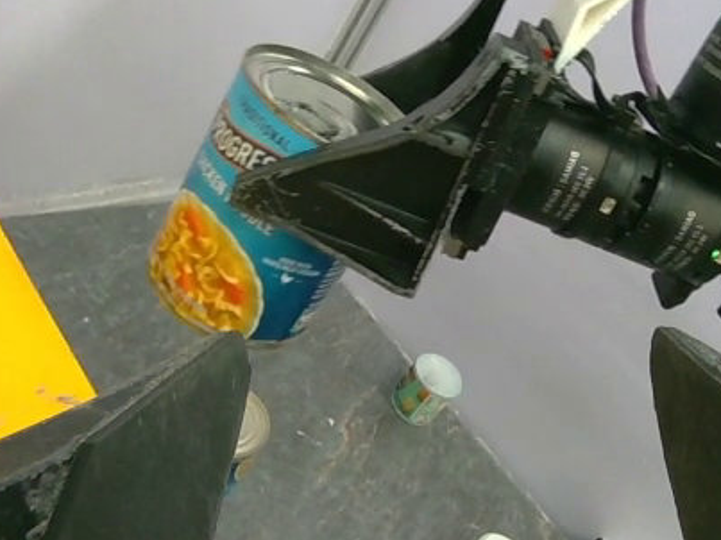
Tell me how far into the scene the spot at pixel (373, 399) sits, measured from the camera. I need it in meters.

The camera is 0.900 m from the spot at pixel (373, 399).

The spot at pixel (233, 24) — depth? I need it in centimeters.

Close to 84.9 cm.

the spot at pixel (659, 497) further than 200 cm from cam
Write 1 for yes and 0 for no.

0

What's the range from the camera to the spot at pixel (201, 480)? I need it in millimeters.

Its depth is about 128 mm.

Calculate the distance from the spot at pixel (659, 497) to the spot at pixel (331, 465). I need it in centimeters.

That's roughly 41.3 cm.

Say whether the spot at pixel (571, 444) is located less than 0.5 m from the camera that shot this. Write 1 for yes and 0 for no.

0

